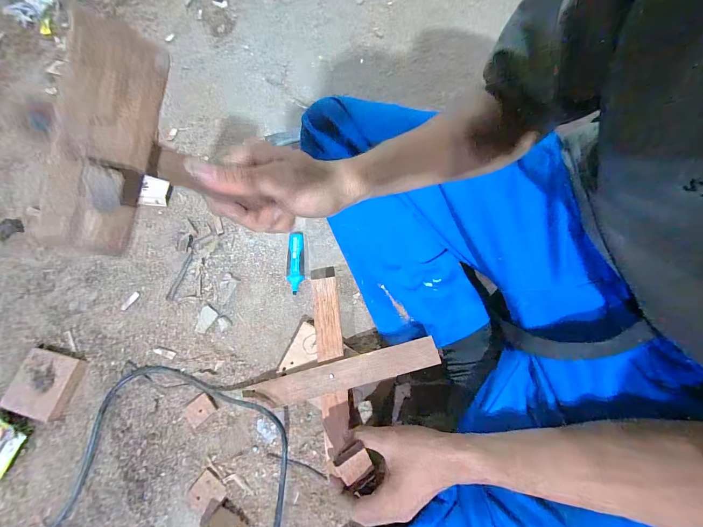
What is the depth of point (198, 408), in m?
0.412
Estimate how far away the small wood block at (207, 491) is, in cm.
38.6
